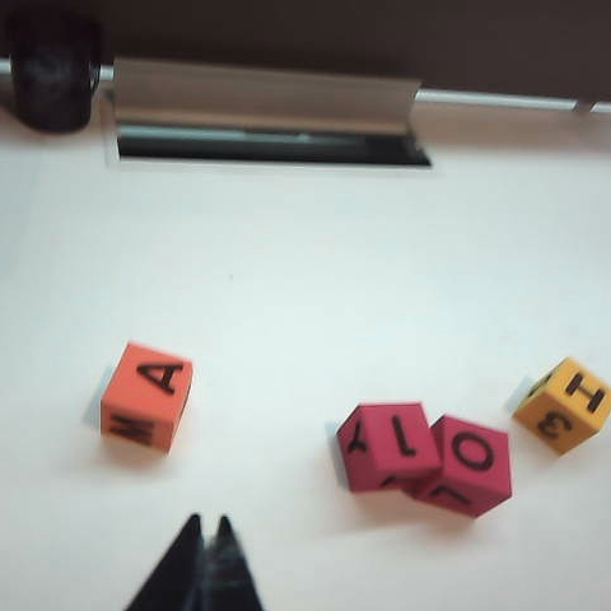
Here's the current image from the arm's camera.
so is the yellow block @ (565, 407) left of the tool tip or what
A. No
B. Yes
A
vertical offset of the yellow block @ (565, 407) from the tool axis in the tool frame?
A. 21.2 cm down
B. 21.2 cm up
A
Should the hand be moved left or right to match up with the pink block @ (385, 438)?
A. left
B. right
B
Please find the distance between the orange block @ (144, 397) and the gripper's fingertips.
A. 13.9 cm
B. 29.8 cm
B
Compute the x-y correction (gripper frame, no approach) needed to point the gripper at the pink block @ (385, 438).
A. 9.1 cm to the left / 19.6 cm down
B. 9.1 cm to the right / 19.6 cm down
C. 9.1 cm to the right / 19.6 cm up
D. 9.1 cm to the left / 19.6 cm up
B
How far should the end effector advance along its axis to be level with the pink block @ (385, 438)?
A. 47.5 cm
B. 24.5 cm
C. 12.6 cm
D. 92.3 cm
B
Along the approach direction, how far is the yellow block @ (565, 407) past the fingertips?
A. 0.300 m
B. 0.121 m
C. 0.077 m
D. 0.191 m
A
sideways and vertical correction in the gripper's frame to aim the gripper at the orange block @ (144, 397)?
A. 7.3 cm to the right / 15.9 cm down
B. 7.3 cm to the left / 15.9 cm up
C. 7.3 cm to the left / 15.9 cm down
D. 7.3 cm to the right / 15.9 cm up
C
